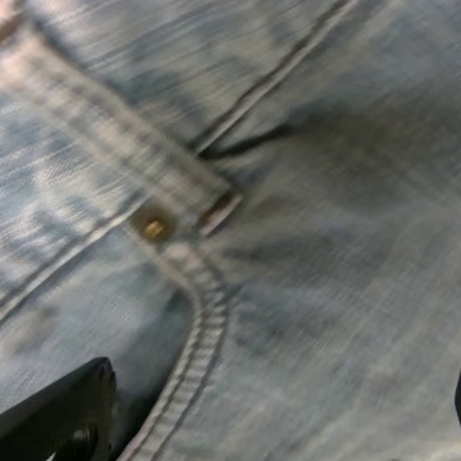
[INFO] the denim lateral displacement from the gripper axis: right: 0.015 meters
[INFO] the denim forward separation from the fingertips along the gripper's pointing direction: 0.034 meters
